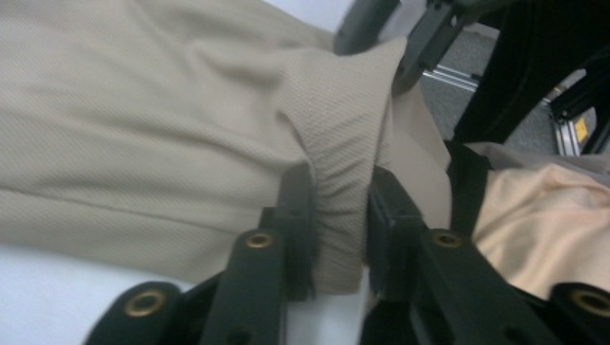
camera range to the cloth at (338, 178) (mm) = 103
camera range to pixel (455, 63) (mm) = 1114
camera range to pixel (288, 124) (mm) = 129
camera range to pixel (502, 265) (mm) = 206
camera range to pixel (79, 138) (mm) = 108
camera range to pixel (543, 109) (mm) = 1040
